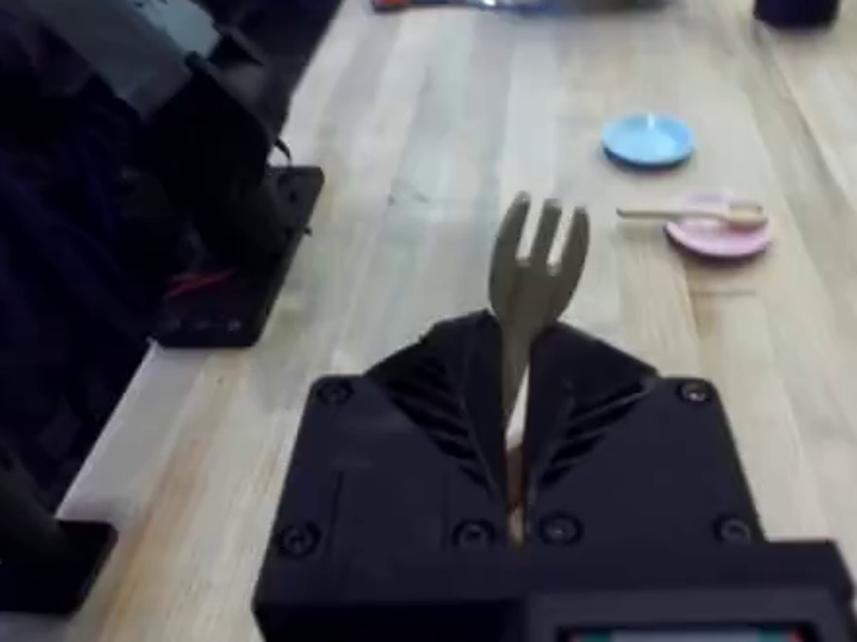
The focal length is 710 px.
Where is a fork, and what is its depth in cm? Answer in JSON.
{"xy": [531, 283], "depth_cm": 19.7}
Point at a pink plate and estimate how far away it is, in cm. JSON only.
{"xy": [704, 236], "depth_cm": 52.3}
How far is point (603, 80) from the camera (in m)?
0.722
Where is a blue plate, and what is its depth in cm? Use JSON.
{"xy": [648, 139], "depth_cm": 62.7}
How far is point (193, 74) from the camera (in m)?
0.411
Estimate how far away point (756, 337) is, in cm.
45.6
